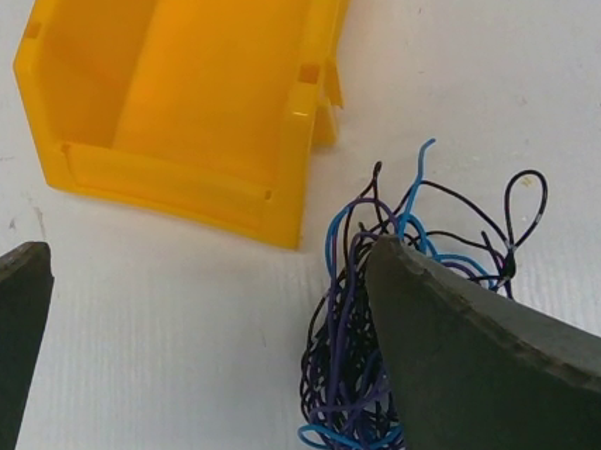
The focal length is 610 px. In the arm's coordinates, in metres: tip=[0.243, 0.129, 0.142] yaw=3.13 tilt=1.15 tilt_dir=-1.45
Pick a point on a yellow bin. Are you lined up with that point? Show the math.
Yellow bin: pixel (179, 182)
Where the gripper would land, going straight down: (295, 289)
Error right in the image ~ -0.038 m
Error up in the image ~ 0.041 m
Image right, in the arm's axes = (cos(yaw), sin(yaw)) = (cos(3.13), sin(3.13)) = (-1.000, 0.012)
Image up, in the arm's axes = (-sin(yaw), cos(yaw)) = (-0.012, -1.000)
Move = error right * image right + error up * image up = -0.038 * (-1.000, 0.012) + 0.041 * (-0.012, -1.000) = (0.038, -0.041) m
New position = tip + move = (0.243, 0.129) + (0.038, -0.041) = (0.281, 0.088) m
Length of the move = sqrt(0.038**2 + (-0.041)**2) = 0.056 m
Lined up (within 0.02 m)? 0.056 >= 0.02, so no
